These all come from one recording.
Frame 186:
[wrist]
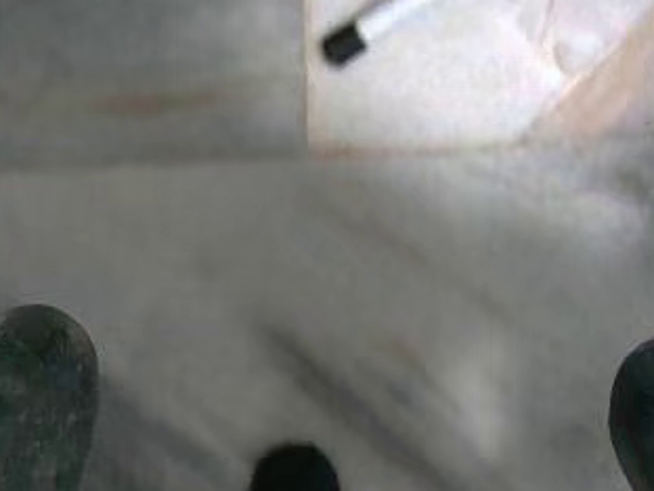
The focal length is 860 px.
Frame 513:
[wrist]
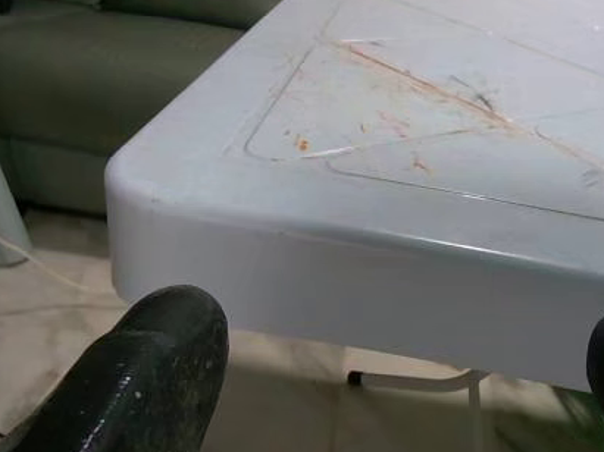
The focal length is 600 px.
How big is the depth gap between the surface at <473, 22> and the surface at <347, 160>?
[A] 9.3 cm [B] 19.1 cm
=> B
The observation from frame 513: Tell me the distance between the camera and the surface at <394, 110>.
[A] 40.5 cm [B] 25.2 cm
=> B
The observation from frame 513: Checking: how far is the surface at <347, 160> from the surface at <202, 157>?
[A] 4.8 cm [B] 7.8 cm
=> A
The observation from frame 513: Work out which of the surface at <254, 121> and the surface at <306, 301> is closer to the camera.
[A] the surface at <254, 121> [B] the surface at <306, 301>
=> B
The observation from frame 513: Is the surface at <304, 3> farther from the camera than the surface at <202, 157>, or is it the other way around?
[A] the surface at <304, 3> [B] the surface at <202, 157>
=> A
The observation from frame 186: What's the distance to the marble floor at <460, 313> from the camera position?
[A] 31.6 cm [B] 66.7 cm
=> B
